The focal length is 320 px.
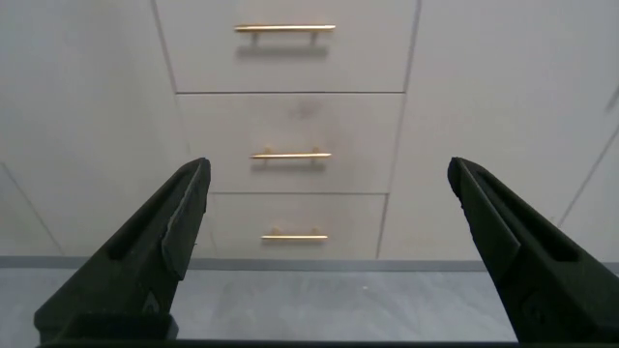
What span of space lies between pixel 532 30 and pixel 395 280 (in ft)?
2.017

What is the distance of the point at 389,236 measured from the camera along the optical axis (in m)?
0.812

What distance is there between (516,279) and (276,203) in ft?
2.186

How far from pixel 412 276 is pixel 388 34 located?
609mm

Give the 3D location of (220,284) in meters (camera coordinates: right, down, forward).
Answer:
(-0.223, 0.283, 0.801)

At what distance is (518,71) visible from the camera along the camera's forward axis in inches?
21.47

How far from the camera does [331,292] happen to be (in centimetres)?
79.3

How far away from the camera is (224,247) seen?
0.840 m

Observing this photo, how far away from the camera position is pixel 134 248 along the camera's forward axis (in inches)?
3.11

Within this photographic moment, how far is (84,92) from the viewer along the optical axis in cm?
57.3

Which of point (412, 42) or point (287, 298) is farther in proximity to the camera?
point (287, 298)

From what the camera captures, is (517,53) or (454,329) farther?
(454,329)

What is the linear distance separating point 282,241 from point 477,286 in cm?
51.8

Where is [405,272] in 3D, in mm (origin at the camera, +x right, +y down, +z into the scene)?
(259, 263, 839)

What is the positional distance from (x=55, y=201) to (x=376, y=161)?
0.747 meters

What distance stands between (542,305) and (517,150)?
693 millimetres

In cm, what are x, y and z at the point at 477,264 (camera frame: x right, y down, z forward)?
(44.9, 24.2, 83.5)

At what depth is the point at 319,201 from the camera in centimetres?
73.4

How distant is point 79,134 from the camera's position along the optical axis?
0.628 meters

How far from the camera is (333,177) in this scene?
0.690 m

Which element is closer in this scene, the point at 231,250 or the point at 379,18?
the point at 379,18
